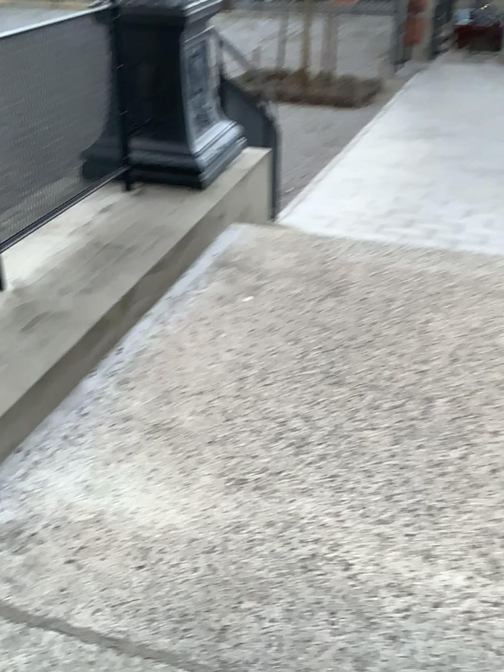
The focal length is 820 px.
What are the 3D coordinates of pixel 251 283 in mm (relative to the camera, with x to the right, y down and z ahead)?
(-2, -214, 3318)

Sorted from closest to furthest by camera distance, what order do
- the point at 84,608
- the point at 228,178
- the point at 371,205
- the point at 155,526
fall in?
1. the point at 84,608
2. the point at 155,526
3. the point at 228,178
4. the point at 371,205

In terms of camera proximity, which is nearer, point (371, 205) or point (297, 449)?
point (297, 449)

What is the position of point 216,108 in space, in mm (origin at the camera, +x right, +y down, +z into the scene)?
(-199, -1274, 4616)

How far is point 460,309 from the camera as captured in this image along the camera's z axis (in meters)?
3.11

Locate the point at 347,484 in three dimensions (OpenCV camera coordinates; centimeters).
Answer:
(26, 40, 219)

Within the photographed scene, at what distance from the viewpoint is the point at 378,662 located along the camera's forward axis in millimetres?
1670

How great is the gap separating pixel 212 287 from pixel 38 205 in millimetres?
742

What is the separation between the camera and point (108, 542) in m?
1.98

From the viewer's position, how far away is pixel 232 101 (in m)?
4.88

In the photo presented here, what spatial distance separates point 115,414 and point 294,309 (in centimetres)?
92

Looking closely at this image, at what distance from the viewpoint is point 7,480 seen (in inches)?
85.7

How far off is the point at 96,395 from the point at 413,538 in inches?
42.7

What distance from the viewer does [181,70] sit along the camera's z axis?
147 inches

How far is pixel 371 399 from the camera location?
8.40 feet

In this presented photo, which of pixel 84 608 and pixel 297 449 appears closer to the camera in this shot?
pixel 84 608

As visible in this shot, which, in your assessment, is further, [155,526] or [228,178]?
[228,178]

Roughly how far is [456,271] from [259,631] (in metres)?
2.08

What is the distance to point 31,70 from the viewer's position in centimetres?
287

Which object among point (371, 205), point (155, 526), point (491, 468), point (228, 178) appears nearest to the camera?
point (155, 526)

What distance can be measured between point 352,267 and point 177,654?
210 cm

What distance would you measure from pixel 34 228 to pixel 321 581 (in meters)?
1.96

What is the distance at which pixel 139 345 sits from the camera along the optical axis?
2846 mm
